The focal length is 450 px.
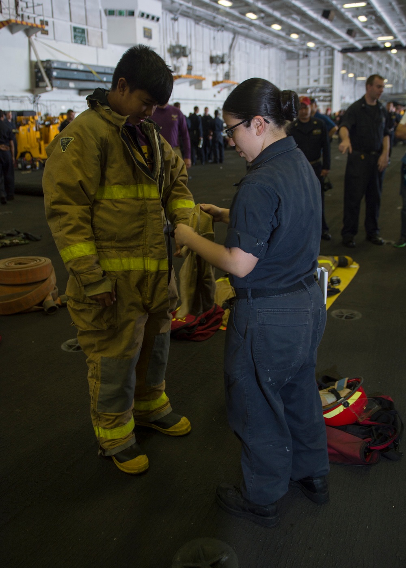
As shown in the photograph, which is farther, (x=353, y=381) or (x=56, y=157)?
(x=353, y=381)

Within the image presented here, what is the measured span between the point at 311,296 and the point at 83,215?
89 centimetres

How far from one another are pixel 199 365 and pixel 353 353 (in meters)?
1.05

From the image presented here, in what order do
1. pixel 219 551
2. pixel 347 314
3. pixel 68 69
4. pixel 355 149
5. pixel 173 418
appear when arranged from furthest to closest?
1. pixel 68 69
2. pixel 355 149
3. pixel 347 314
4. pixel 173 418
5. pixel 219 551

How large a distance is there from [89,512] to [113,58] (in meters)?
21.3

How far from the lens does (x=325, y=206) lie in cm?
791

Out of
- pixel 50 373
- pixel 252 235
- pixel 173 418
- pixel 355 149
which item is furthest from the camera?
pixel 355 149

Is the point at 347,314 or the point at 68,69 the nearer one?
the point at 347,314

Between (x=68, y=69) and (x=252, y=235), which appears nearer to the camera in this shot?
(x=252, y=235)

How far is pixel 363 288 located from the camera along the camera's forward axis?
439 centimetres

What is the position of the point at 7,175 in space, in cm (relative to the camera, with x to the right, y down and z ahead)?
(-400, -221, 928)

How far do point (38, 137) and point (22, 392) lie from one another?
13592 mm

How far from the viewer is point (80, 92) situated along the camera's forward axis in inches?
733

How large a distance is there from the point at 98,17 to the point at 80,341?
2043cm

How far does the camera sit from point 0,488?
6.53ft

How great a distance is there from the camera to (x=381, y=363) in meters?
2.96

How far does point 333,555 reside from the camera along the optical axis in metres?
1.63

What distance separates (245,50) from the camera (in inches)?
1198

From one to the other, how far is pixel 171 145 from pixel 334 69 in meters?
33.2

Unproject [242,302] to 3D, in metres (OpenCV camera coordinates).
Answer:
(0.13, 0.06, 1.56)

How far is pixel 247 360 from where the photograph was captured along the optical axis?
157 centimetres

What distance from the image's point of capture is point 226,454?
2176 mm

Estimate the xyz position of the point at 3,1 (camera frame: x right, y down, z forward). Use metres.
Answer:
(-6.45, -9.14, 14.64)
